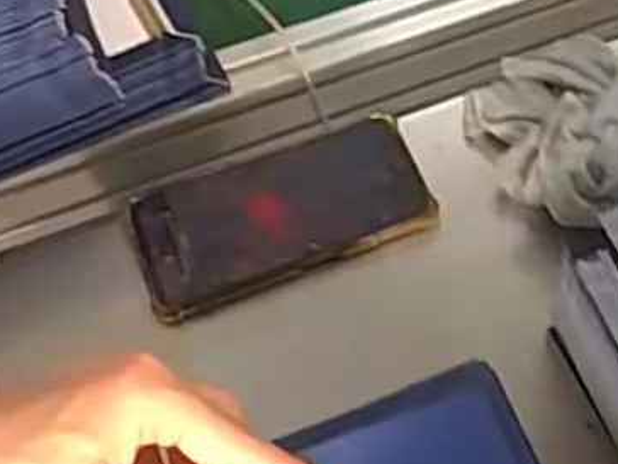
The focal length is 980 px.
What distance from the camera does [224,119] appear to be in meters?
0.664

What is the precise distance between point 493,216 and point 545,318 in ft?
0.231

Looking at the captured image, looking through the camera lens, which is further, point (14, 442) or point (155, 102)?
point (155, 102)

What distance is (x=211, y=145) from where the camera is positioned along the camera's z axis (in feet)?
2.220

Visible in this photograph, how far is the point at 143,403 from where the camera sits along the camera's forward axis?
13.16 inches

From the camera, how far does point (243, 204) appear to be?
0.572m

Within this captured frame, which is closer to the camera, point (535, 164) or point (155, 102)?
point (535, 164)

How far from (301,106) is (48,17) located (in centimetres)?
21.7

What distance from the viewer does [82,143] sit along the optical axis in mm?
626

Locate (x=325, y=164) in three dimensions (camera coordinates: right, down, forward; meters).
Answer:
(0.010, -0.040, 0.577)

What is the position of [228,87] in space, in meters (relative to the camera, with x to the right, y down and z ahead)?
(-0.051, -0.093, 0.640)

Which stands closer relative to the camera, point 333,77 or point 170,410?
point 170,410

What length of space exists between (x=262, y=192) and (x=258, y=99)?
0.103 metres

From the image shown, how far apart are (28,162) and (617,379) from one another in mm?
381

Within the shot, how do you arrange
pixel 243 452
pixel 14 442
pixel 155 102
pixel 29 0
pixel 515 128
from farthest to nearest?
1. pixel 155 102
2. pixel 515 128
3. pixel 29 0
4. pixel 243 452
5. pixel 14 442

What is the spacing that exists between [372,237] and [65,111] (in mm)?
180

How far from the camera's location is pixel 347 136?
58.2 cm

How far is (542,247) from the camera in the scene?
0.548m

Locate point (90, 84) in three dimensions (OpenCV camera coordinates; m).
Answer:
(-0.116, -0.079, 0.539)

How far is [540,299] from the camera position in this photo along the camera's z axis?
1.734ft

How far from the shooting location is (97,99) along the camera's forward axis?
21.70 inches

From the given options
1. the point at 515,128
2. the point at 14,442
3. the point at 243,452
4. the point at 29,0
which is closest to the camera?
the point at 14,442

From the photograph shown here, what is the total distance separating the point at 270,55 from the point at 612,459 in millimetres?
341
